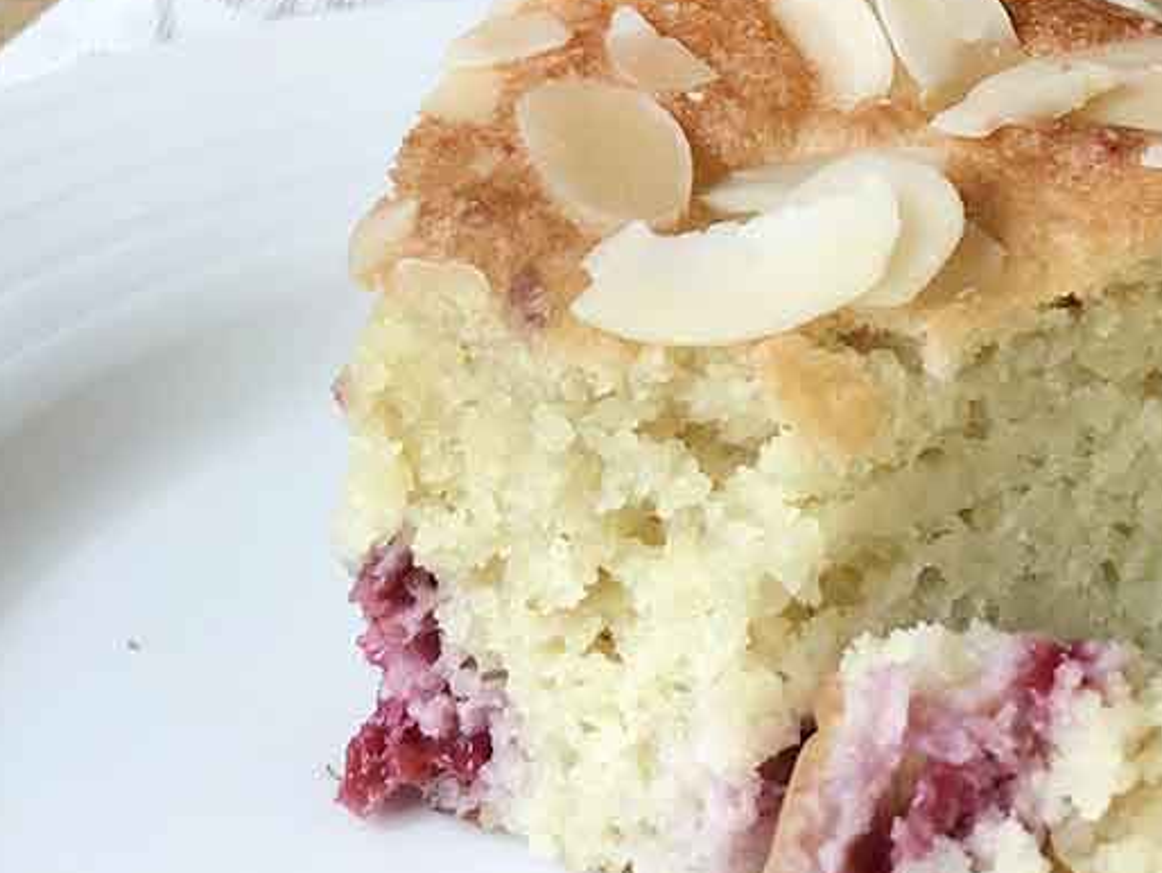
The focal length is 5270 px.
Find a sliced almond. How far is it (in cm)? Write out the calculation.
Location: (742, 272)
Opposite edges: (577, 313), (896, 231)
Apparent span = sqrt((896 - 577)**2 + (313 - 231)**2) = 329 px
True span ~ 2.2 cm
Distance = focal length * true span / apparent span = 5270 * 2.2 / 329 = 35.2 cm
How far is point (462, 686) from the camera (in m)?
0.355
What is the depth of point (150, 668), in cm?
36.4
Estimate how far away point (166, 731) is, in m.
0.356
